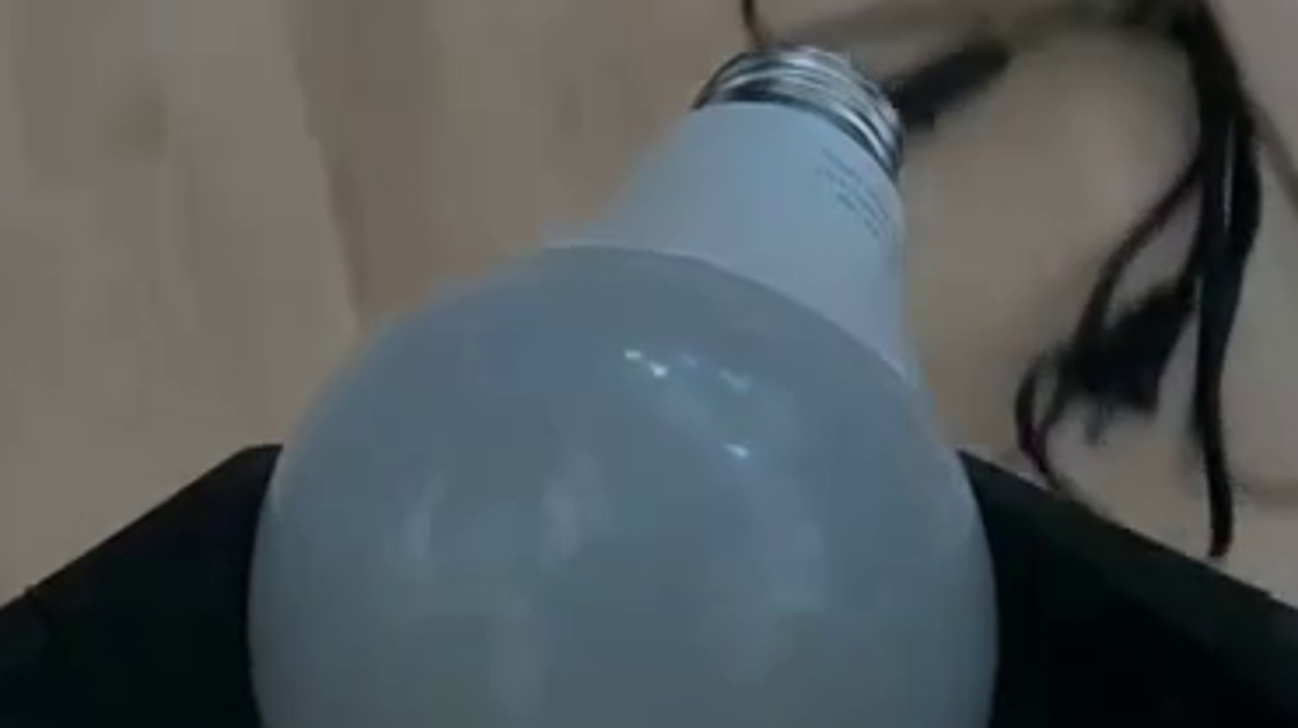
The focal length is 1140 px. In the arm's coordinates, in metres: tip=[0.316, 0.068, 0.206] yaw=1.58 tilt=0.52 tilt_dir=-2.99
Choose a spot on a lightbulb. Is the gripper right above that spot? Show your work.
Lightbulb: at (617, 589)
Where the gripper would land: (602, 488)
Offset right in the picture ~ 0.000 m
Offset up in the picture ~ -0.006 m
Picture right, in the arm's axes = (cos(yaw), sin(yaw)) = (cos(1.58), sin(1.58)) = (-0.009, 1.000)
Picture up, in the arm's axes = (-sin(yaw), cos(yaw)) = (-1.000, -0.009)
Move = offset right * picture right + offset up * picture up = 0.000 * (-0.009, 1.000) + (-0.006) * (-1.000, -0.009) = (0.006, 0.000) m
New position = tip + move = (0.316, 0.068) + (0.006, 0.000) = (0.322, 0.068) m
Length of the move = sqrt(0.006**2 + 0.000**2) = 0.006 m
Lined up (within 0.02 m)? 0.006 < 0.02, so yes
